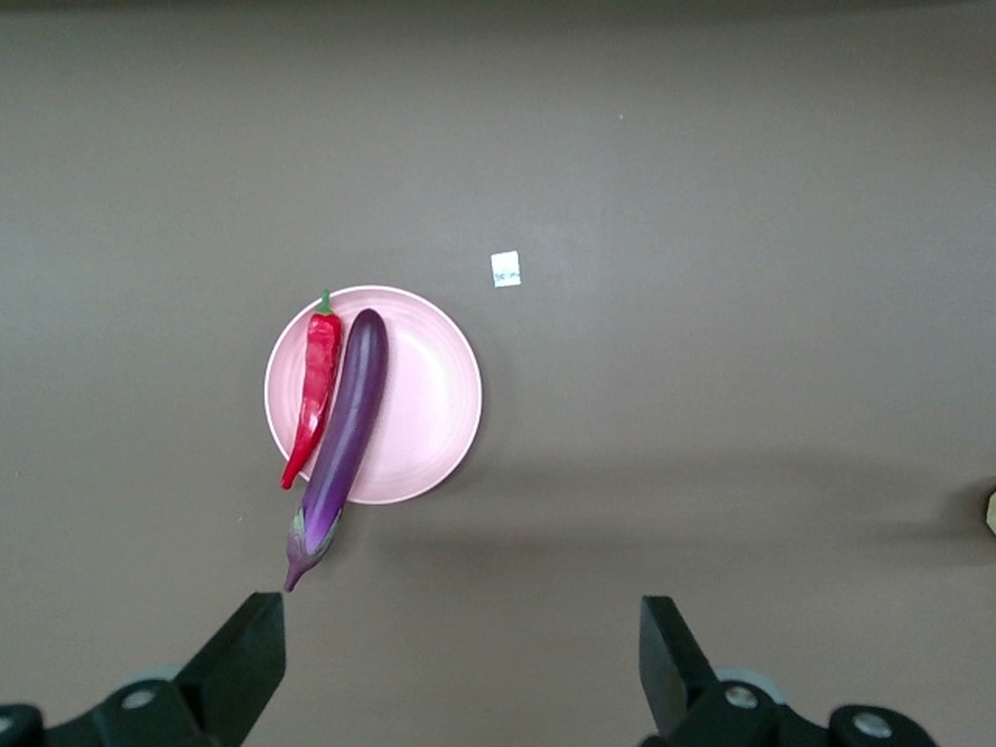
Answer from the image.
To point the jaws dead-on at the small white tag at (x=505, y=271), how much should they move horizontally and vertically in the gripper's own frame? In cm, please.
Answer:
1.2 cm to the right, then 12.8 cm up.
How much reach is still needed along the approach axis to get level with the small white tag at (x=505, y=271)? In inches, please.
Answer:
Approximately 16.0 in.
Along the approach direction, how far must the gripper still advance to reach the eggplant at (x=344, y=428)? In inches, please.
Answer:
Approximately 13.6 in.
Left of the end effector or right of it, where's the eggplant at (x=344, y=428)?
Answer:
Left.
